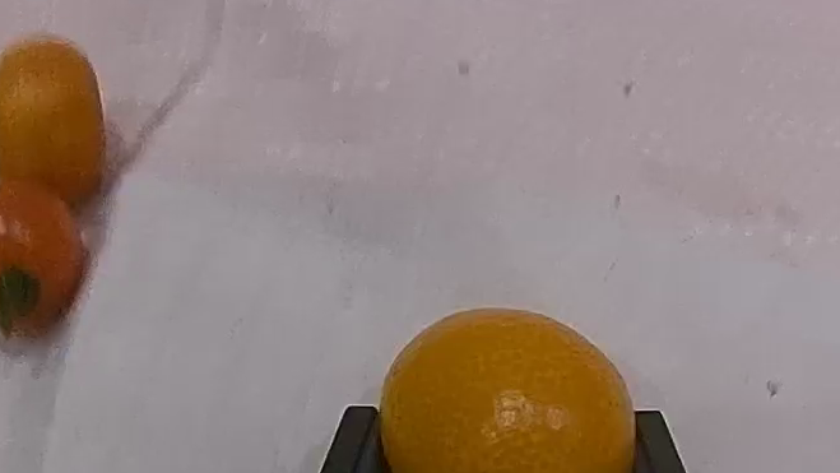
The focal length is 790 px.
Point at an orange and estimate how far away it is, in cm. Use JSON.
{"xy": [506, 413], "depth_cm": 10.2}
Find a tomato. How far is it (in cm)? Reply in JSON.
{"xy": [18, 253], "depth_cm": 13.1}
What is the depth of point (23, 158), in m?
0.146
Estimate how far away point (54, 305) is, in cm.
13.8
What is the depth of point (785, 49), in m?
0.221
